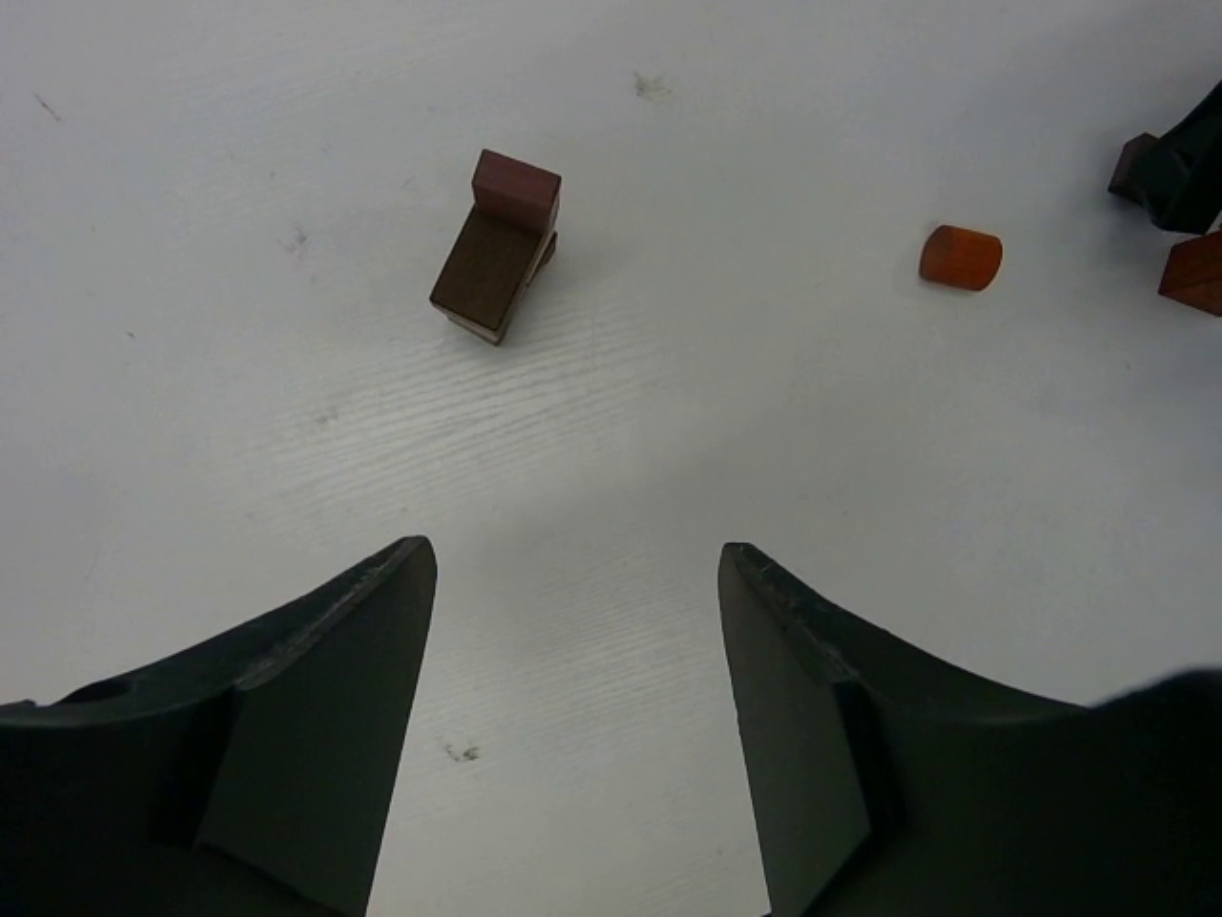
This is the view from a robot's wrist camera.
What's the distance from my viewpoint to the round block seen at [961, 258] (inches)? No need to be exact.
Around 15 inches

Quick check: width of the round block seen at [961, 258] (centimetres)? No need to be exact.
Around 4 centimetres

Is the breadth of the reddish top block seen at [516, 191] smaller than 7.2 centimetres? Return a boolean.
True

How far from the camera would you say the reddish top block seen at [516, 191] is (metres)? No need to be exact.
Around 0.26 metres

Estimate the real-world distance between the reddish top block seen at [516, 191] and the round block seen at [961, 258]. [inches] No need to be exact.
Around 9 inches

